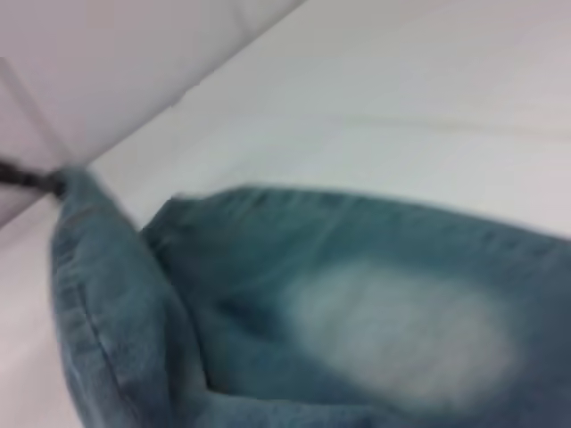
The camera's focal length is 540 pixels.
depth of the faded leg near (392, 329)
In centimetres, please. 34.3cm
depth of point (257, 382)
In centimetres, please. 34.8cm
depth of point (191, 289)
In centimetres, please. 45.5cm
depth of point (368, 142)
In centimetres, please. 55.2cm
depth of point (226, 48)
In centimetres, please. 96.0cm
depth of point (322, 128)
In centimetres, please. 62.4cm
